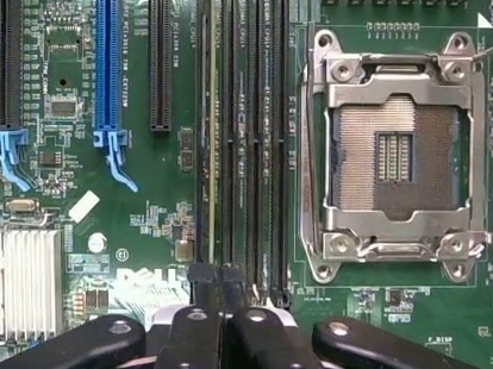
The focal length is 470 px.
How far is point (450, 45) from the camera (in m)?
0.191
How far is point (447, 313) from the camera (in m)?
0.192
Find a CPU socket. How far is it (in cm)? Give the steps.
Location: (392, 129)
Endpoints: (394, 55), (394, 261)
Apparent size = 261 − 55 = 206 px
Physical size ≈ 8.3 cm
Depth = focal length × physical size ÷ apparent size = 470 × 8.3 ÷ 206 = 18.9 cm
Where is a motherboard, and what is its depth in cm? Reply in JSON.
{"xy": [199, 48], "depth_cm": 19.1}
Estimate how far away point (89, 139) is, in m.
0.192
